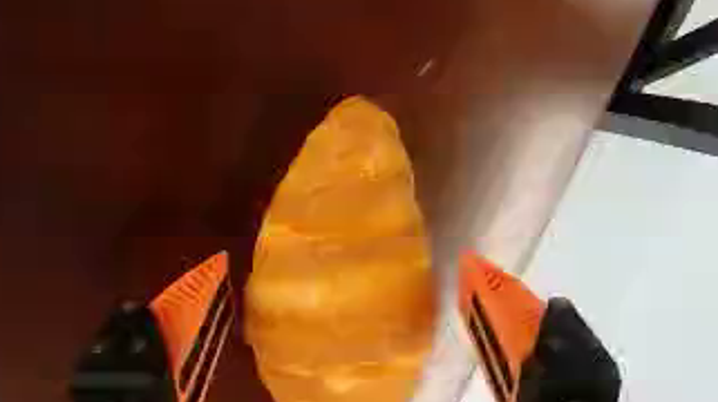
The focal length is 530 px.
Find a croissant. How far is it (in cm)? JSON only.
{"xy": [341, 278], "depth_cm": 16.5}
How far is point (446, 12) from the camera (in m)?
0.200
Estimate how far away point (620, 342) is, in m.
1.209
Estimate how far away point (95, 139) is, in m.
0.177
